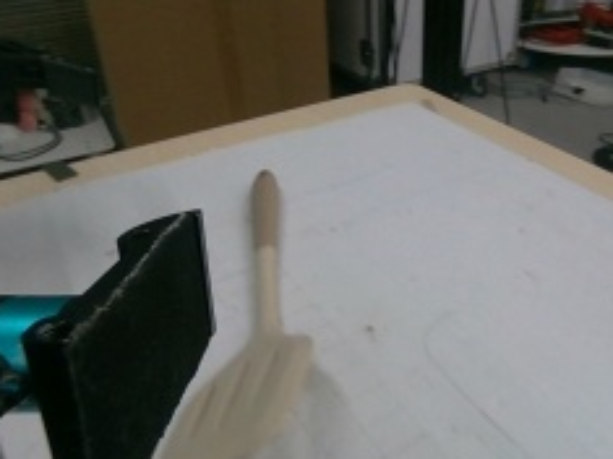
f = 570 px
What's the depth of the spatula at 262,298 in this frame? (Unit: millimetres) around 372 millimetres
What depth would a depth sensor at the camera report for the spot at 29,189? (Unit: millimetres) around 566 millimetres
I want to know how far the spot at 429,262 is from the camera. (Unit: millimetres) around 391 millimetres
How far away does the spot at 533,168 sit from the point where this was shot? (Unit: millimetres) around 496 millimetres
distance camera the spot at 301,35
(Unit: millimetres) around 1988 millimetres
Where along the depth axis is the spot at 215,350, counting from the camera? (Unit: millimetres) around 340 millimetres
